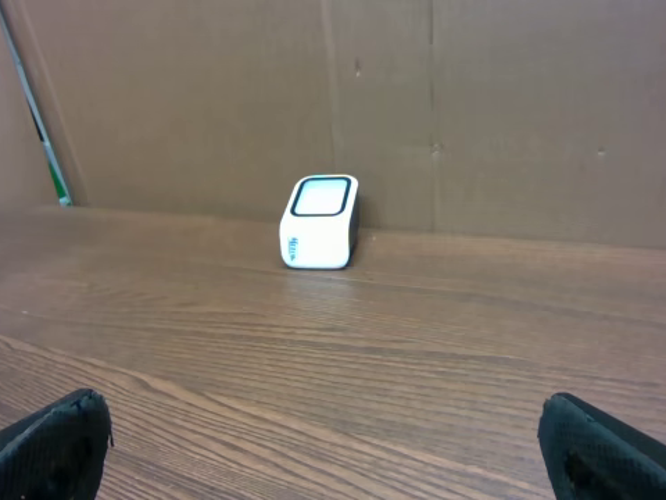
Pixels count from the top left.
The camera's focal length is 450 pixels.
Distance to pixel (x=42, y=240) exceeds distance to pixel (x=570, y=289) by how much? Give it in centimeters. Answer in JSON.
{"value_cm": 30.6}
Distance to pixel (x=490, y=199) exceeds distance to pixel (x=566, y=315) by how much? Give it in centimeters. Answer in JSON.
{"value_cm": 16.1}
Distance to pixel (x=182, y=290) exceeds distance to pixel (x=358, y=477) by how much? Give it in centimeters. Answer in JSON.
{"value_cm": 26.2}
Please report the distance between the lens and pixel (x=42, y=264). Give it in centimeters. Answer in JSON.
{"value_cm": 67.8}
